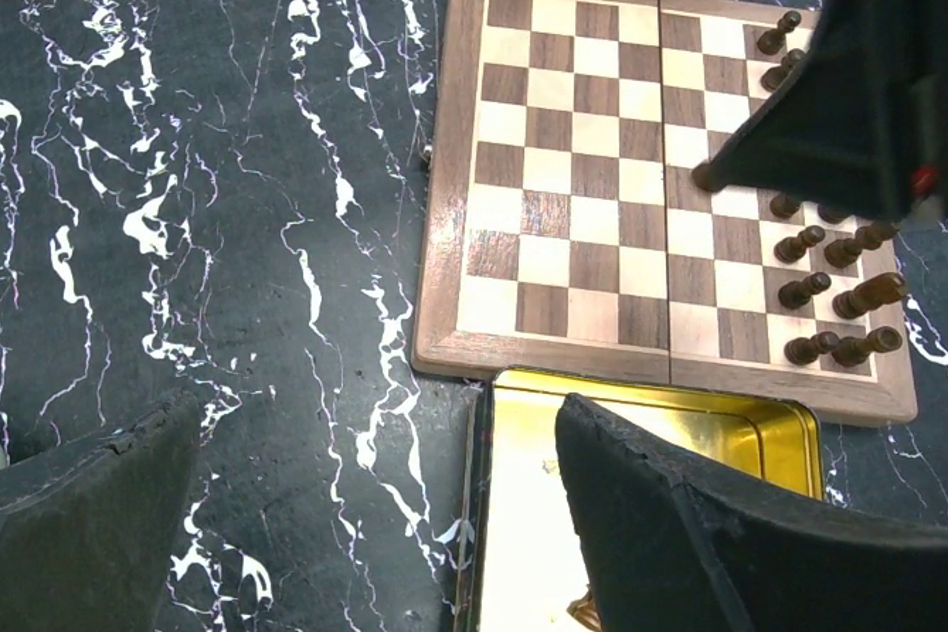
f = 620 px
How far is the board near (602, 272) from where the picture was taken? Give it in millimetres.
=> 357 mm
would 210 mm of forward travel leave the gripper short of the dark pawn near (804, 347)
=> No
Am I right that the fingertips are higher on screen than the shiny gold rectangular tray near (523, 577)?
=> Yes
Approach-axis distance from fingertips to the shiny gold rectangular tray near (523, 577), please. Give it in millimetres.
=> 26 mm
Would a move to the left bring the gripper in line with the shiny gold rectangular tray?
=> No
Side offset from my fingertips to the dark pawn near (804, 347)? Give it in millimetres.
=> 236 mm to the right
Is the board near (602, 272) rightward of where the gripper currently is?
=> Yes
